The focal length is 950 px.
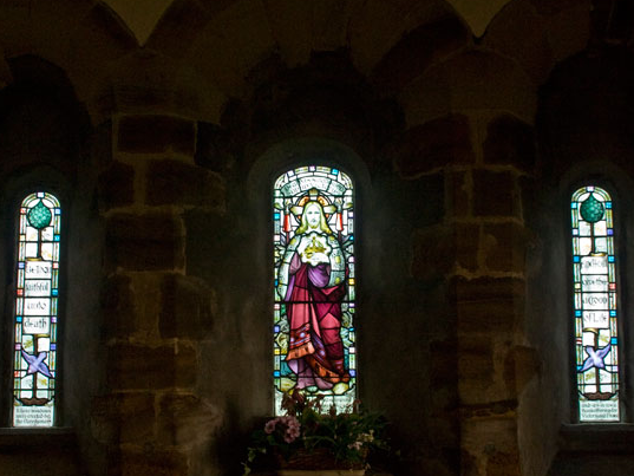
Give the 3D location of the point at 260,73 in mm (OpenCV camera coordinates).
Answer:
(-302, -875, 5101)

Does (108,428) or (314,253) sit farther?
(314,253)

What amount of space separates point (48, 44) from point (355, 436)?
2508 mm

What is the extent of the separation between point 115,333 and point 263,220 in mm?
1172

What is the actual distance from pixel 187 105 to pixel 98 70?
0.48m

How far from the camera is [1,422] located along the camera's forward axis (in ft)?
16.8

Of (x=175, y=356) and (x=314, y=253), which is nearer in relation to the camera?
(x=175, y=356)

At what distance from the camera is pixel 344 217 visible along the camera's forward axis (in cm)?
539

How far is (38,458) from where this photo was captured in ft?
16.0

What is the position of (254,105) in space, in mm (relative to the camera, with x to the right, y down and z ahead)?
(-343, -724, 5235)

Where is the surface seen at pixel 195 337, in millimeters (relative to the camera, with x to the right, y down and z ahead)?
(-591, 482, 4622)

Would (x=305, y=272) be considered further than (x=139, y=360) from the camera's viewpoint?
Yes

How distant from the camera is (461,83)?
15.7ft

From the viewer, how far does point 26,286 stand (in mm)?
5268

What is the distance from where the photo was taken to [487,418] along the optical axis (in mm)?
4497

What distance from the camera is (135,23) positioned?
444 cm

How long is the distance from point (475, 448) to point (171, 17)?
251 cm

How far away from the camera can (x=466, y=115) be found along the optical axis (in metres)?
4.77

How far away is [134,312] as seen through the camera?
14.9ft

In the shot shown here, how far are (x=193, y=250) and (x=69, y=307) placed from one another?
34.1 inches

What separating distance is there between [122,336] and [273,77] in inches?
65.2
